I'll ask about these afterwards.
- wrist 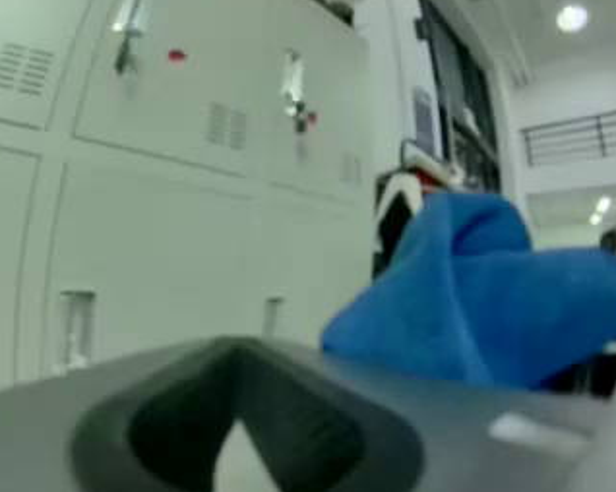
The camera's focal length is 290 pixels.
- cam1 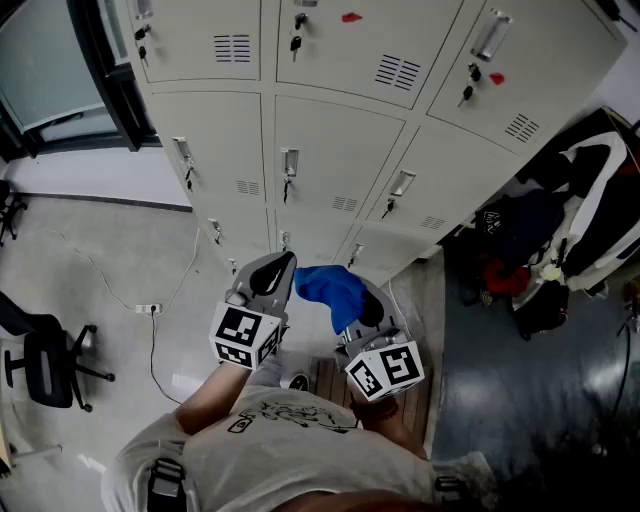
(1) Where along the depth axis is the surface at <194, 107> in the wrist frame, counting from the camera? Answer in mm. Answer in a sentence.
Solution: The surface at <194, 107> in the wrist frame sits 362 millimetres from the camera.
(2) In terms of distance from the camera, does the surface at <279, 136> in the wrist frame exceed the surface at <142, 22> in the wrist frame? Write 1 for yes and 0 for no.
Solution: 1
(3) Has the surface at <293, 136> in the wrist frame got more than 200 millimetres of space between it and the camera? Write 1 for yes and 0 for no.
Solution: 1
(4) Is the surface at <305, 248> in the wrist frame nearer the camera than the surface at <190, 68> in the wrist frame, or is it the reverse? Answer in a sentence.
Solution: Of the surface at <305, 248> in the wrist frame and the surface at <190, 68> in the wrist frame, the shallower in depth is the surface at <190, 68> in the wrist frame.
